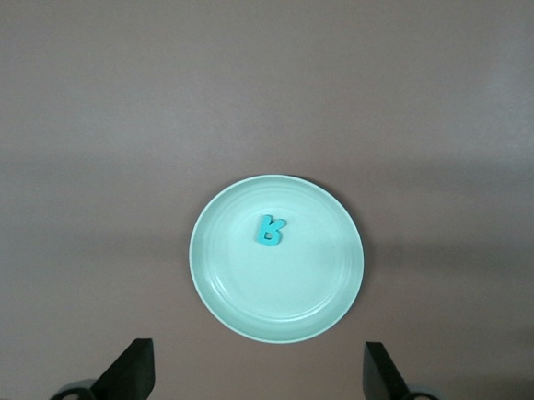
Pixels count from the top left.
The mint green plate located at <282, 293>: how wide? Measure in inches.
7.8 in
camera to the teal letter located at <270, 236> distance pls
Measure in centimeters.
41.9 cm
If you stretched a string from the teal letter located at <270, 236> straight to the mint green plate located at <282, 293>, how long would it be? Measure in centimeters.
7.2 cm
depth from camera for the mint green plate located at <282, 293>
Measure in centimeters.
43.1 cm
